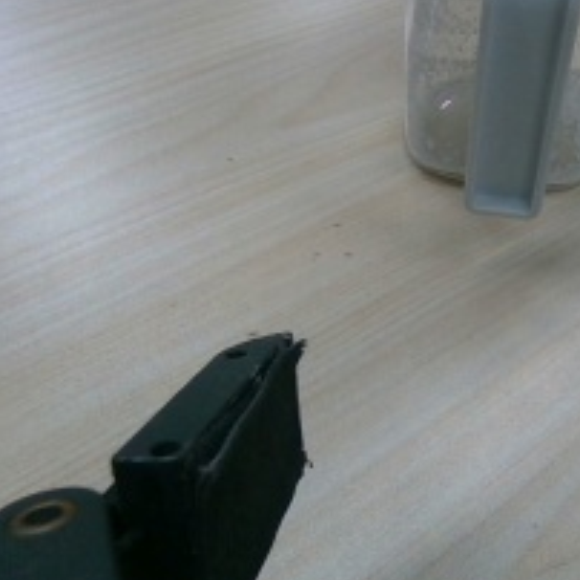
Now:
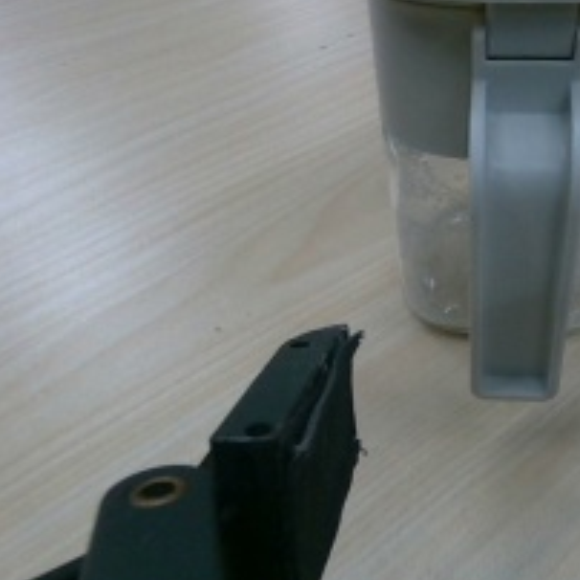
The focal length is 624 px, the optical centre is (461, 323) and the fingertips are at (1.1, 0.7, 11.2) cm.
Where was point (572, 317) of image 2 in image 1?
[558, 172]
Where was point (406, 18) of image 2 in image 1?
out of view
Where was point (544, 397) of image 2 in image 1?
[527, 216]
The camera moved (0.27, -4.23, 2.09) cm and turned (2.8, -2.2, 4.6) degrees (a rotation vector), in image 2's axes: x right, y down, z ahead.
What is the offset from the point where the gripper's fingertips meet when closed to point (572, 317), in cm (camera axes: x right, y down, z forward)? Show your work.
Same point in image 1: (558, 172)
Lens distortion: small
Corrected for the turn = (558, 172) rotated by (-2.8, 2.2, -4.6) degrees = (570, 195)
Parallax in y = 195 - 317 = -122 px
Pixels from centre = 195 - 323 = -128 px
Depth = (focal length × move down - pixels from centre × move ahead) / parallax = (624 × (-4.23) - (-128) × 2.09) / (-122) = (-2639.52 - (-267.52)) / (-122) = -2372 / (-122) = 19.4 cm
Right of the camera = (x - centre x) × depth / focal length = (572 - 461) × 19.4 / 624 = 3.5 cm
Down from the camera = (y - centre y) × depth / focal length = (317 - 323) × 19.4 / 624 = -0.2 cm
From the fingertips = (right, down, depth) - fingertips = (3.5, -0.2, 19.4) - (1.1, 0.7, 11.2) = (2.4, -0.9, 8.2) cm
Between the fingers? no
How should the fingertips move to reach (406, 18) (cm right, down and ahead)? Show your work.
Same point in image 1: out of view, so can't triangulate
Estimated depth ≈ 13.3 cm
Right of the camera = (x - centre x) × depth / focal length = (406 - 461) × 13.3 / 624 = -1.2 cm
Down from the camera = (y - centre y) × depth / focal length = (18 - 323) × 13.3 / 624 = -6.5 cm
From the fingertips = (right, down, depth) - fingertips = (-1.2, -6.5, 13.3) - (1.1, 0.7, 11.2) = (-2.3, -7.2, 2.1) cm
Between the fingers? no
